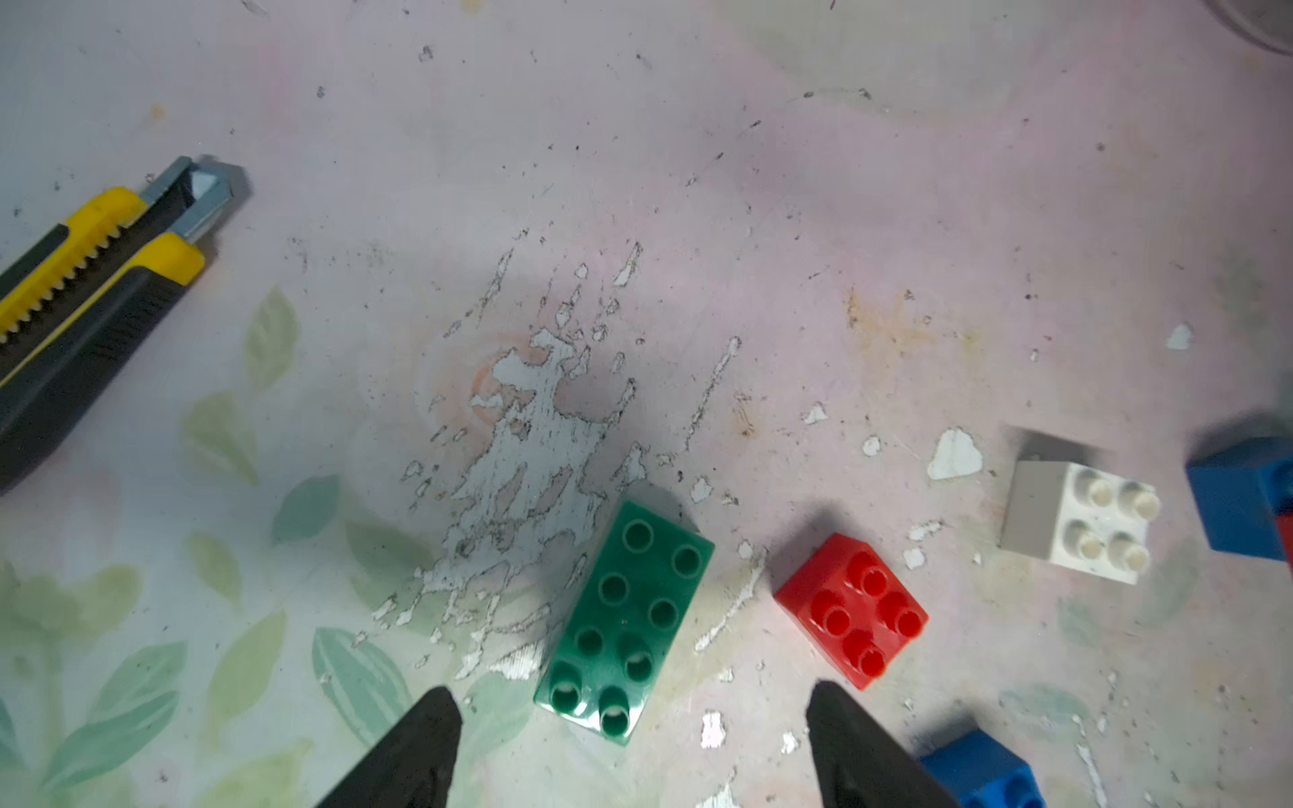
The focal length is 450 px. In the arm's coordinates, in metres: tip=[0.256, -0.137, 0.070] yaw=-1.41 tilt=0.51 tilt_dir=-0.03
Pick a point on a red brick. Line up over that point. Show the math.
Red brick: at (850, 609)
Spot straight below the gripper: (619, 619)
Offset right in the picture: about 0.072 m
Offset up in the picture: about -0.001 m
Picture right, in the arm's axes = (cos(yaw), sin(yaw)) = (cos(-1.41), sin(-1.41)) = (0.160, -0.987)
Picture up, in the arm's axes = (-sin(yaw), cos(yaw)) = (0.987, 0.160)
Move = offset right * picture right + offset up * picture up = 0.072 * (0.160, -0.987) + (-0.001) * (0.987, 0.160) = (0.011, -0.071) m
Goal = tip + move = (0.256, -0.137) + (0.011, -0.071) = (0.267, -0.208) m
Distance to move = sqrt(0.011^2 + (-0.071)^2) = 0.072 m
Lined up already (within 0.02 m)? 0.072 >= 0.02, so no
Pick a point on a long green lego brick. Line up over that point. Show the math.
Long green lego brick: at (623, 619)
Spot straight below the gripper: (619, 619)
Offset right in the picture: about 0.001 m
Offset up in the picture: about 0.000 m
Picture right, in the arm's axes = (cos(yaw), sin(yaw)) = (cos(-1.41), sin(-1.41)) = (0.160, -0.987)
Picture up, in the arm's axes = (-sin(yaw), cos(yaw)) = (0.987, 0.160)
Move = offset right * picture right + offset up * picture up = 0.001 * (0.160, -0.987) + 0.000 * (0.987, 0.160) = (0.000, -0.001) m
Goal = tip + move = (0.256, -0.137) + (0.000, -0.001) = (0.256, -0.138) m
Distance to move = sqrt(0.000^2 + (-0.001)^2) = 0.001 m
Lined up already (within 0.02 m)? 0.001 < 0.02, so yes
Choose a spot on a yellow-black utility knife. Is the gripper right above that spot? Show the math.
Yellow-black utility knife: at (91, 293)
Spot straight below the gripper: (619, 619)
Offset right in the picture: about -0.157 m
Offset up in the picture: about 0.092 m
Picture right, in the arm's axes = (cos(yaw), sin(yaw)) = (cos(-1.41), sin(-1.41)) = (0.160, -0.987)
Picture up, in the arm's axes = (-sin(yaw), cos(yaw)) = (0.987, 0.160)
Move = offset right * picture right + offset up * picture up = -0.157 * (0.160, -0.987) + 0.092 * (0.987, 0.160) = (0.066, 0.170) m
Goal = tip + move = (0.256, -0.137) + (0.066, 0.170) = (0.322, 0.033) m
Distance to move = sqrt(0.066^2 + 0.170^2) = 0.182 m
Lined up (within 0.02 m)? 0.182 >= 0.02, so no
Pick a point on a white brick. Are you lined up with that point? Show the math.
White brick: at (1077, 522)
Spot straight below the gripper: (619, 619)
Offset right in the picture: about 0.148 m
Offset up in the picture: about 0.024 m
Picture right, in the arm's axes = (cos(yaw), sin(yaw)) = (cos(-1.41), sin(-1.41)) = (0.160, -0.987)
Picture up, in the arm's axes = (-sin(yaw), cos(yaw)) = (0.987, 0.160)
Move = offset right * picture right + offset up * picture up = 0.148 * (0.160, -0.987) + 0.024 * (0.987, 0.160) = (0.047, -0.142) m
Goal = tip + move = (0.256, -0.137) + (0.047, -0.142) = (0.303, -0.279) m
Distance to move = sqrt(0.047^2 + (-0.142)^2) = 0.150 m
Lined up (within 0.02 m)? 0.150 >= 0.02, so no
